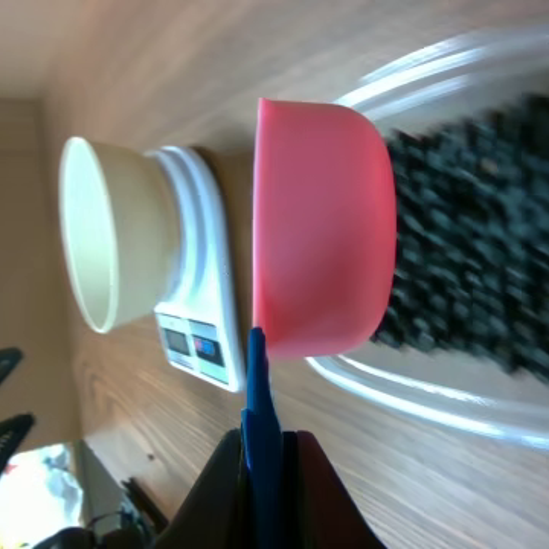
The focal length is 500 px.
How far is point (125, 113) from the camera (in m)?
0.60
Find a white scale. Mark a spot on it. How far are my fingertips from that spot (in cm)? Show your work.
Where the fingertips would meet: pixel (271, 455), depth ~ 9.5 cm
White scale: pixel (197, 310), depth ~ 44.6 cm
Forward = object depth - fingertip depth = 44.6 - 9.5 = 35.1 cm
Right of the fingertips ~ -6.7 cm
Down from the fingertips ~ -0.2 cm
Total distance = sqrt(forward**2 + right**2 + down**2) = sqrt(35.1**2 + (-6.7)**2 + (-0.2)**2) = 35.7 cm
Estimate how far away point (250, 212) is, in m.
0.39
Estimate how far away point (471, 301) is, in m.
0.19
